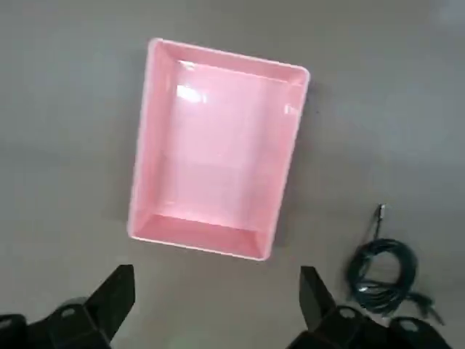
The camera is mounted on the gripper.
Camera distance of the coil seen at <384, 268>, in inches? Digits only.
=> 23.0
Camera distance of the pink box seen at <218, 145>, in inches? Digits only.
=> 20.9
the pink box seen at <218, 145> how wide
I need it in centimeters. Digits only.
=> 24.9
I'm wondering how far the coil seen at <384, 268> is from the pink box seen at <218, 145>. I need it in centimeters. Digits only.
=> 42.9
